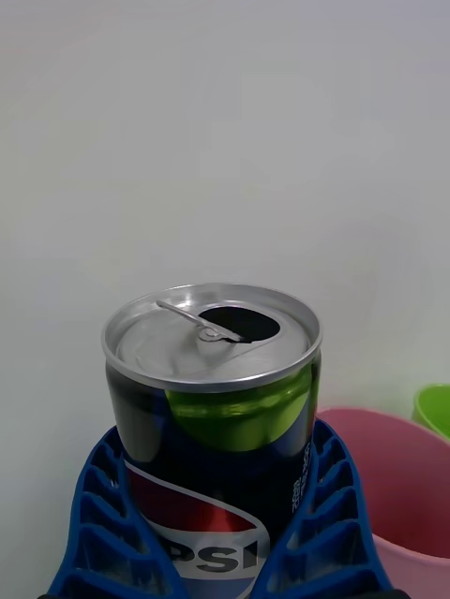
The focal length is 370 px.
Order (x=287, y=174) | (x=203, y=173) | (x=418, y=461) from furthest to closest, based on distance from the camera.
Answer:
(x=418, y=461) > (x=287, y=174) > (x=203, y=173)

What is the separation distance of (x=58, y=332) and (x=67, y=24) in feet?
0.62

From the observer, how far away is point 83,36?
218 millimetres

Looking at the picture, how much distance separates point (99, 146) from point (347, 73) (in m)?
0.20

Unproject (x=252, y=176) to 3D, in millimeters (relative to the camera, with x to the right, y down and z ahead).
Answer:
(22, -95, 278)

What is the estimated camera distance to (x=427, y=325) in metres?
0.44

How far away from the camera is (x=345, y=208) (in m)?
0.33

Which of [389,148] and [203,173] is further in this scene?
[389,148]

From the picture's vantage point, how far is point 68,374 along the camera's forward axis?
26.9cm

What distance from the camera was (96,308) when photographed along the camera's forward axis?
0.26 m

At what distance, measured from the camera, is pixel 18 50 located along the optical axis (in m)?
0.21

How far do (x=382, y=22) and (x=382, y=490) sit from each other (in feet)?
1.41

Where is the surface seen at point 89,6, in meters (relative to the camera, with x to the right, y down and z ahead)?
(-0.079, -0.174, 0.215)

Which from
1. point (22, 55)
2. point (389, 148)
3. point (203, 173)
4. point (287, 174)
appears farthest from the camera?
point (389, 148)

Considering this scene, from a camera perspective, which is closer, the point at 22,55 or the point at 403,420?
the point at 22,55

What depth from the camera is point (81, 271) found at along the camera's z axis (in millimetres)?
248

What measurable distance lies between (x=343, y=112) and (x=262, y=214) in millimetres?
107

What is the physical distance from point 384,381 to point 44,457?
14.59 inches

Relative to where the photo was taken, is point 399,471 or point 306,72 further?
point 399,471

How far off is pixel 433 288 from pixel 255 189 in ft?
0.89

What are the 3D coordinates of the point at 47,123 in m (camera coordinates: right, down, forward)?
(-0.106, -0.107, 0.219)

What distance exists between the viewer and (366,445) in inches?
14.91

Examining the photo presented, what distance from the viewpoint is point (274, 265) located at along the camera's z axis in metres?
0.31
